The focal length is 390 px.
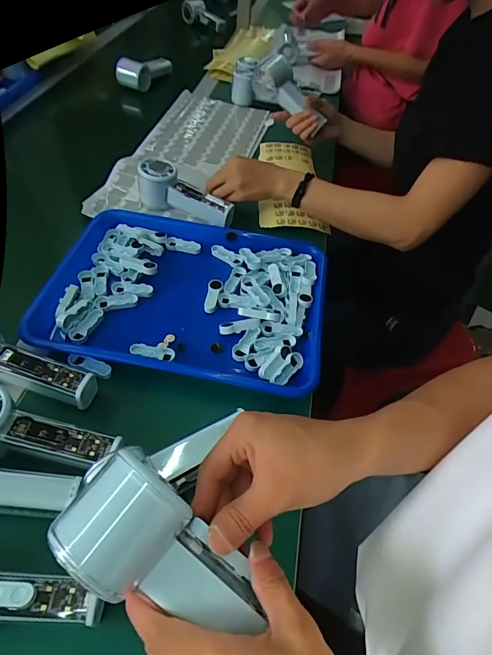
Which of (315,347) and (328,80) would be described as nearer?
(315,347)

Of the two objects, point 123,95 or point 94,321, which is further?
point 123,95

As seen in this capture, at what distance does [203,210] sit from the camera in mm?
567

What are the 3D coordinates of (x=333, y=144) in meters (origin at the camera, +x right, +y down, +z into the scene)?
(0.164, -0.345, 0.739)

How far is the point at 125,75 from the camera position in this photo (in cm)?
77.9

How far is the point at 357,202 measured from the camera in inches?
21.48

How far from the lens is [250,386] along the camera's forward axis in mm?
403

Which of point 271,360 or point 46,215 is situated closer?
point 271,360

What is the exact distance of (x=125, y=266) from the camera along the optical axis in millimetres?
501

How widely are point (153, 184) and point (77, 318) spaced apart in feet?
0.774

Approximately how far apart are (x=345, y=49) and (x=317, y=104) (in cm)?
36.5

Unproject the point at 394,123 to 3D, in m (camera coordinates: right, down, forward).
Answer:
(0.401, -0.552, 1.060)

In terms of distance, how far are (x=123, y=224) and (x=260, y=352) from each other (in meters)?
0.275

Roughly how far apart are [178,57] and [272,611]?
1328 mm

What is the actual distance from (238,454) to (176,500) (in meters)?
0.048

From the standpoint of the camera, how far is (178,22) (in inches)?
40.20

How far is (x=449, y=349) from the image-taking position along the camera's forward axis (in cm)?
86.3

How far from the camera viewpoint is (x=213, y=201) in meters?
0.576

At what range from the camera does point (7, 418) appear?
1.109ft

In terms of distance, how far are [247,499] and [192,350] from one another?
0.238m

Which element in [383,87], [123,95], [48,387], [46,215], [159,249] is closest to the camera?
[48,387]

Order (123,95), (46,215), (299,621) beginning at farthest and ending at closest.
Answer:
1. (46,215)
2. (123,95)
3. (299,621)

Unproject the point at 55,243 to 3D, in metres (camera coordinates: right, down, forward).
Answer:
(-0.524, -0.232, 1.080)
